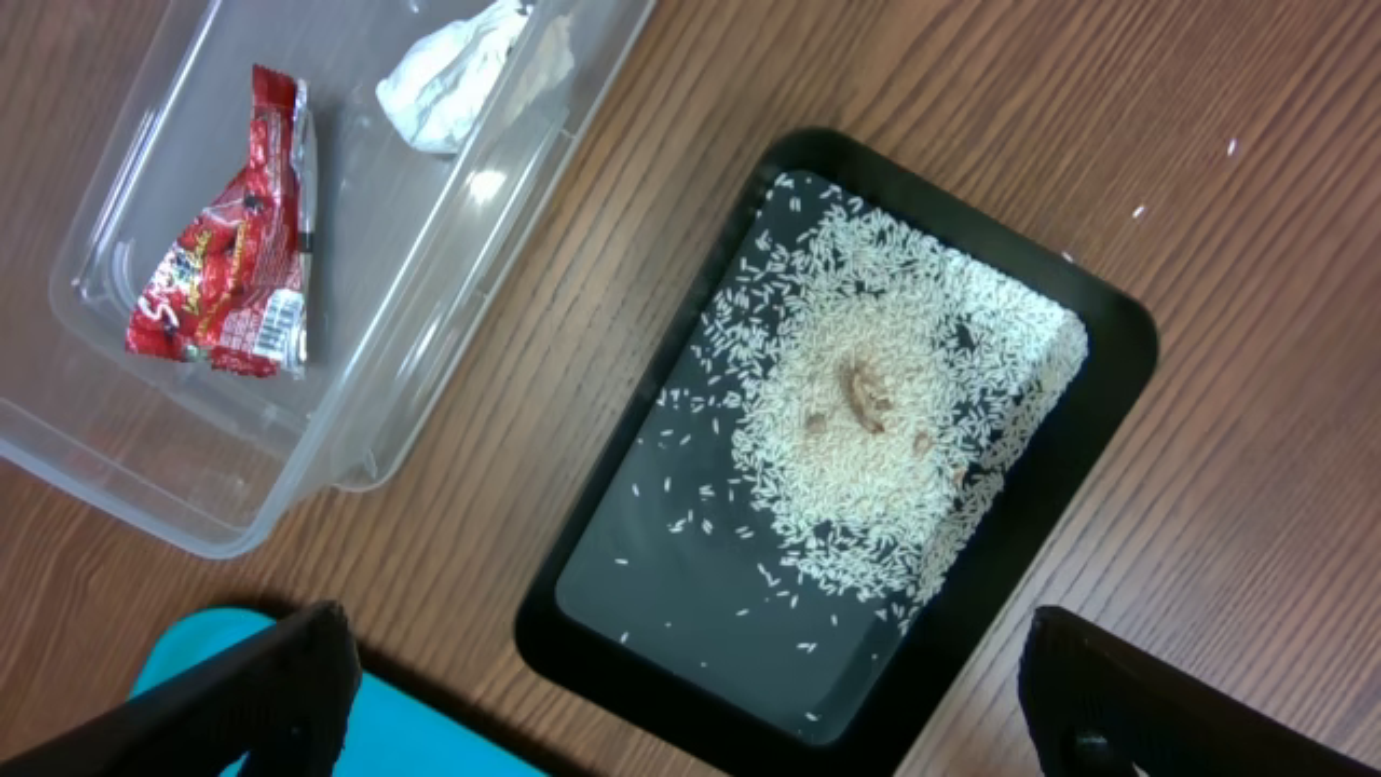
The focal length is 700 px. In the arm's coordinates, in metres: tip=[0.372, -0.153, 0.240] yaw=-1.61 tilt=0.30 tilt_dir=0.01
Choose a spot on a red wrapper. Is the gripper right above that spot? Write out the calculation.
Red wrapper: pixel (219, 311)
Spot straight below the gripper: (694, 391)
Offset right in the image ≈ -0.210 m
Offset up in the image ≈ 0.038 m
Image right, in the arm's axes = (cos(yaw), sin(yaw)) = (cos(-1.61), sin(-1.61)) = (-0.039, -0.999)
Image up, in the arm's axes = (-sin(yaw), cos(yaw)) = (0.999, -0.039)
Move = offset right × image right + offset up × image up = -0.210 × (-0.039, -0.999) + 0.038 × (0.999, -0.039) = (0.046, 0.208) m
New position = tip + move = (0.372, -0.153) + (0.046, 0.208) = (0.418, 0.055) m
Length of the move = √(0.046² + 0.208²) = 0.213 m
Lined up (within 0.02 m)? 0.213 ≥ 0.02, so no
